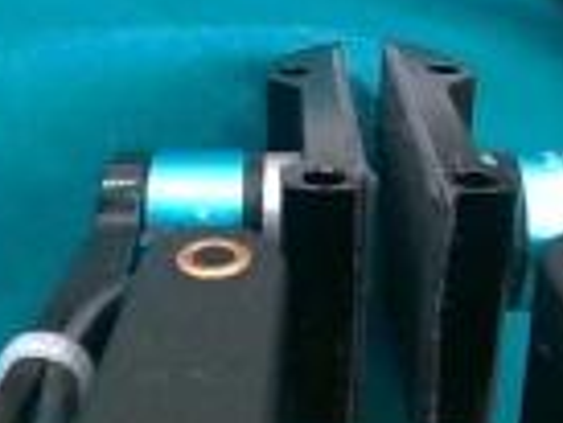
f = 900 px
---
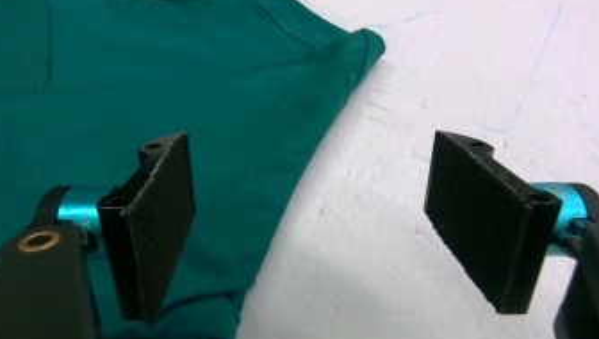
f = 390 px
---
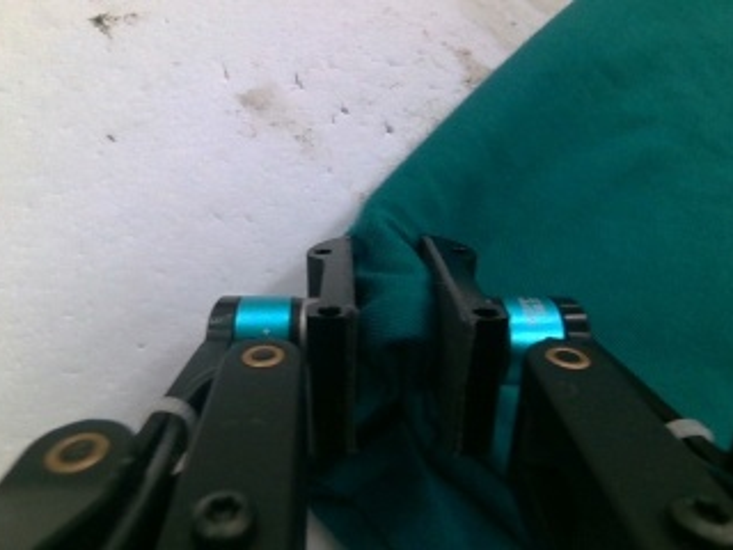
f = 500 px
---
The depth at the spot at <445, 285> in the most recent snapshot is 89 mm.
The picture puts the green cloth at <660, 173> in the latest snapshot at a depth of 149 mm.
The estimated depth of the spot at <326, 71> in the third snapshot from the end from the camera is 119 mm.
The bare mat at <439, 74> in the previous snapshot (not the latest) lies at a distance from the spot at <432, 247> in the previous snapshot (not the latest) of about 107 mm.
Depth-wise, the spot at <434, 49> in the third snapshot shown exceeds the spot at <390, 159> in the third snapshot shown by 29 mm.
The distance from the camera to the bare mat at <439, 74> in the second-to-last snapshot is 214 mm.
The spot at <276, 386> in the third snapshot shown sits 64 mm from the camera.
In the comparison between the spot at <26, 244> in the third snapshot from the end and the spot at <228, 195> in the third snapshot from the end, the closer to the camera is the spot at <228, 195> in the third snapshot from the end.
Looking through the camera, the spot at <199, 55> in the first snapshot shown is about 148 mm away.
